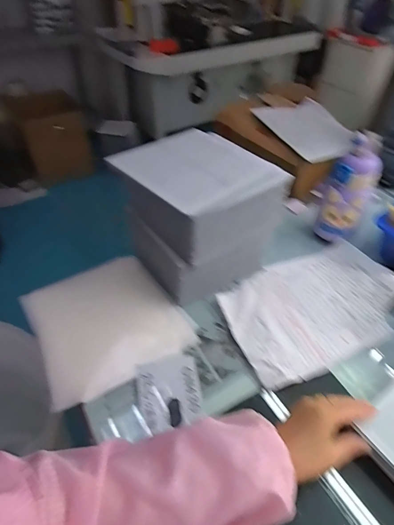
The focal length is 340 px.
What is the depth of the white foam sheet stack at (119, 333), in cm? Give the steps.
Edge pixels: (46, 376), (190, 318)
Real size ~ 23.9 cm
Apparent size = sqrt((190 - 46)**2 + (376 - 318)**2) = 155 px
Distance = focal length * real size / apparent size = 340 * 23.9 / 155 = 52.4 cm
